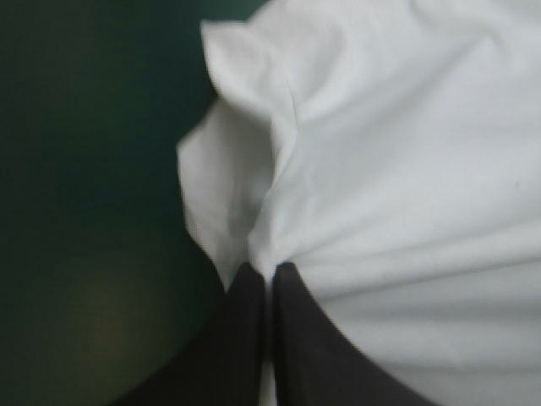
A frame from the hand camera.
How far would I have to move to get from the surface at [307, 326] to the surface at [242, 384] in a straight line?
~2.3 centimetres

Tell me the distance from the viewpoint to the surface at [300, 321].
~8.5 centimetres

The surface at [300, 321] and the surface at [258, 290]: distance?
~1.6 centimetres

Length of the straight line joining the surface at [329, 364] and the surface at [310, 329]?
~1.2 centimetres

Can you tell how far the surface at [258, 290] is from the camera?
~9.8 centimetres

is the camera less than 3 centimetres away from the surface at [310, 329]
no

